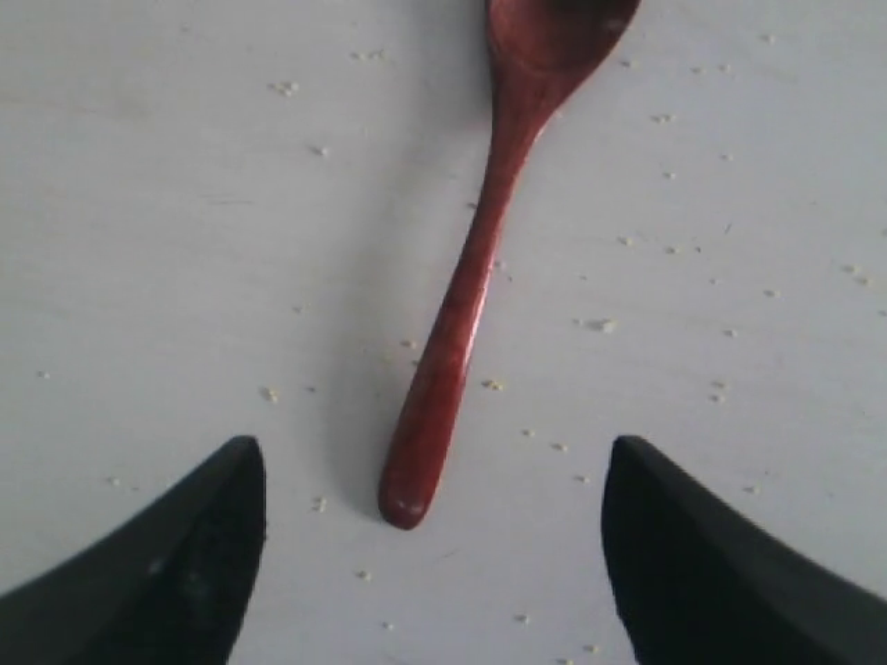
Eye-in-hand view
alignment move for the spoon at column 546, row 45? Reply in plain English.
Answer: About 0.031 m right and 0.073 m up.
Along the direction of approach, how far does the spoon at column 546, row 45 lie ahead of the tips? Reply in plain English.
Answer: Something like 0.098 m.
